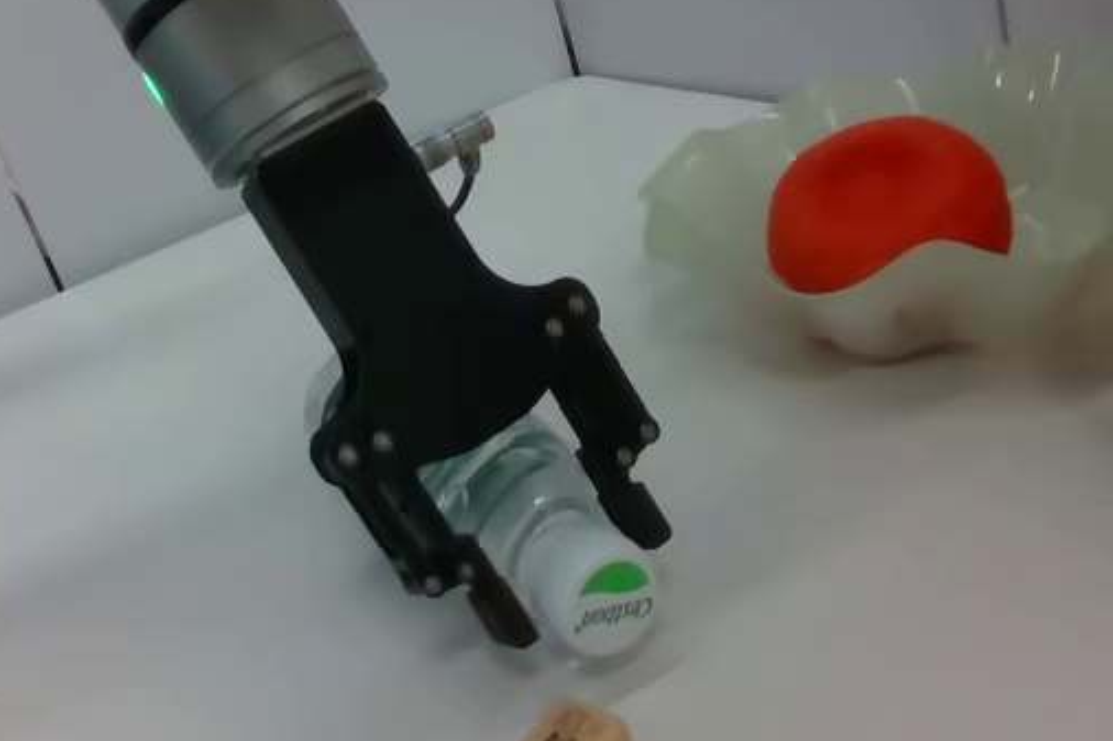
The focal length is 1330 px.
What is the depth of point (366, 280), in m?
0.346
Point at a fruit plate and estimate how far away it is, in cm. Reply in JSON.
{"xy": [1037, 108], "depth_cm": 56.9}
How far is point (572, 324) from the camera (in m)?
0.369
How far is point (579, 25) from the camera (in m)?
0.991
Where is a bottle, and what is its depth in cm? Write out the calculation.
Pixel: (520, 493)
Edges: (504, 577), (598, 508)
Size in pixels = √((598 - 504)² + (577 - 508)²) = 117 px
Actual size ≈ 3.3 cm
Depth = focal length × actual size / size in pixels = 1330 × 3.3 / 117 = 37.5 cm
